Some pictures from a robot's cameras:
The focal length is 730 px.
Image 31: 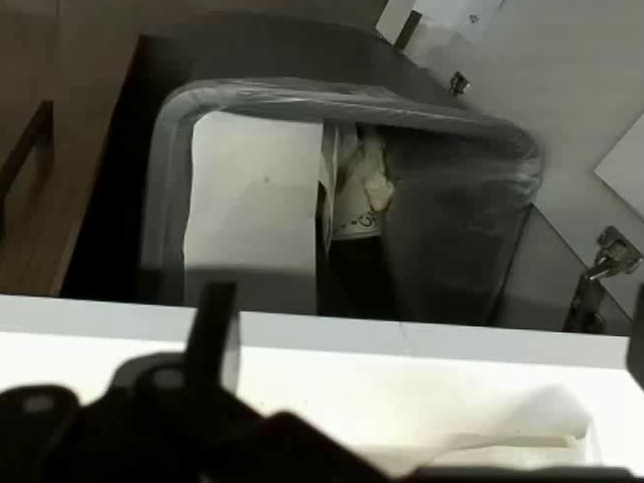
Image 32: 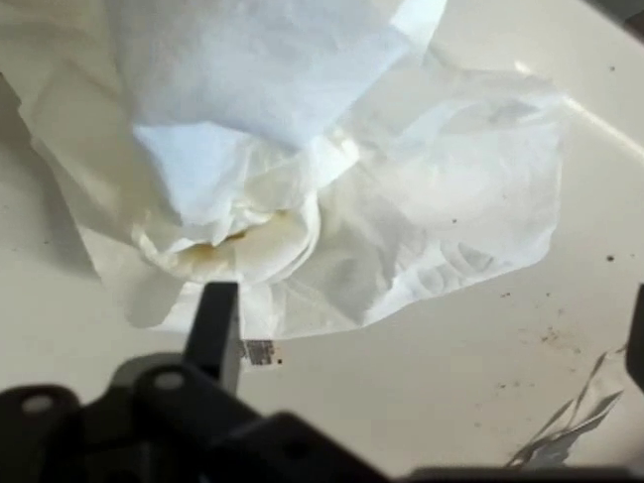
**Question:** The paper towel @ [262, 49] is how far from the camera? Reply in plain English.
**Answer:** The distance between the lens and the paper towel @ [262, 49] is 173 mm.

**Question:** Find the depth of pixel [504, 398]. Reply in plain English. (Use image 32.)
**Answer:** Judging by eye, pixel [504, 398] is 377 mm from the camera.

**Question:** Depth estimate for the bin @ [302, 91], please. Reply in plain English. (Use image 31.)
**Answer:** The camera's distance to the bin @ [302, 91] comes out to 683 mm.

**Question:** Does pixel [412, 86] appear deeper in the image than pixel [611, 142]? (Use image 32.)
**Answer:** nope

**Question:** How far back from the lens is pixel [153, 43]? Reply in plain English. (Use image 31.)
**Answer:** In camera coordinates, pixel [153, 43] has a depth of 1156 mm.

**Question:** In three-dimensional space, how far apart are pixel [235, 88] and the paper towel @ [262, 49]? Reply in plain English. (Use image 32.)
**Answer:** Measured in 3D, the distance from pixel [235, 88] to the paper towel @ [262, 49] is 11 mm.

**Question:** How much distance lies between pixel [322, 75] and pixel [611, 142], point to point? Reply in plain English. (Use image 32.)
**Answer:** The distance from pixel [322, 75] to pixel [611, 142] is 168 mm.

